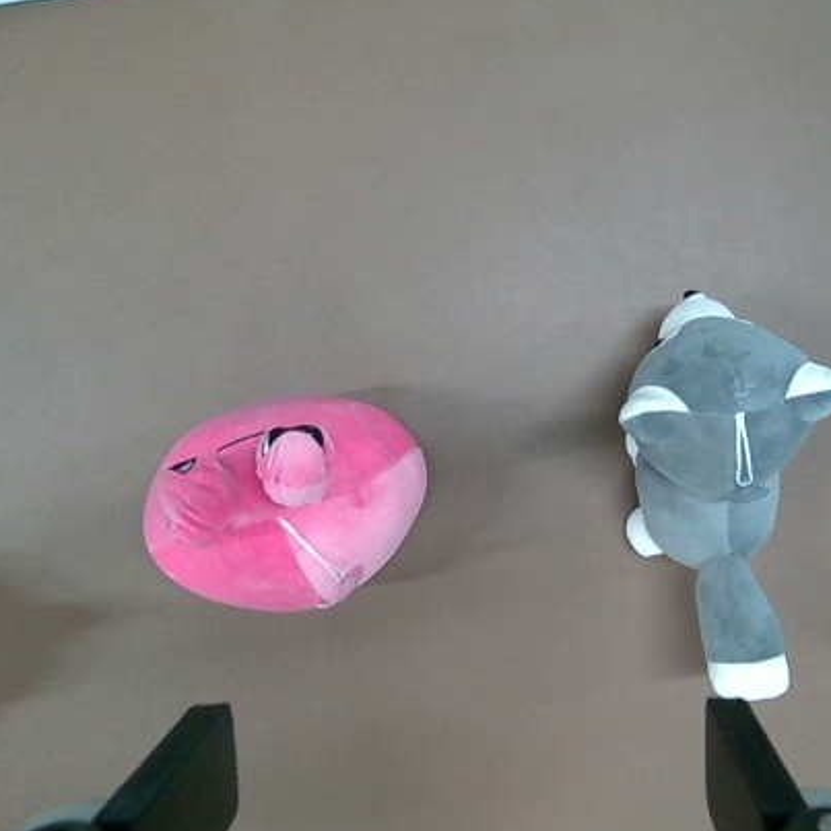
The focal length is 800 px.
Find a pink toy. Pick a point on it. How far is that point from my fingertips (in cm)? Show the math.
Where the fingertips would meet: pixel (472, 714), depth ≈ 16.4 cm
Pink toy: pixel (283, 502), depth ≈ 44.7 cm
Ahead = object depth − fingertip depth = 44.7 − 16.4 = 28.3 cm
Right of the fingertips ≈ -12.4 cm
Down from the fingertips ≈ -1.6 cm
Distance = √(ahead² + right² + down²) = √(28.3² + (-12.4)² + (-1.6)²) = 30.9 cm
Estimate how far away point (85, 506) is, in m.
0.63
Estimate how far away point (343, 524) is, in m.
0.50
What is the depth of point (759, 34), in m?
0.60
